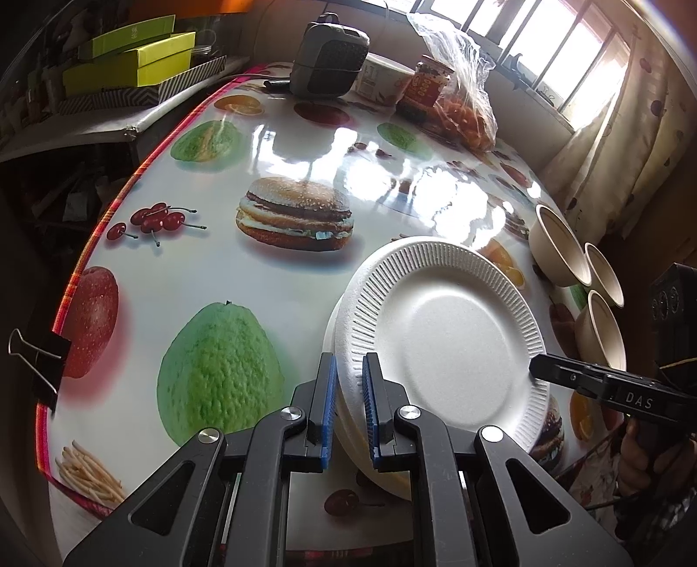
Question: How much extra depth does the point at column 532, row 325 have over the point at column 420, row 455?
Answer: by 4.8 in

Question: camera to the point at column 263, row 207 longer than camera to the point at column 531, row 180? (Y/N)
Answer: N.

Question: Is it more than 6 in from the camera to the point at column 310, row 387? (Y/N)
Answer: N.

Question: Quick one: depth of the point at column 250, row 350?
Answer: Roughly 5.7 in.

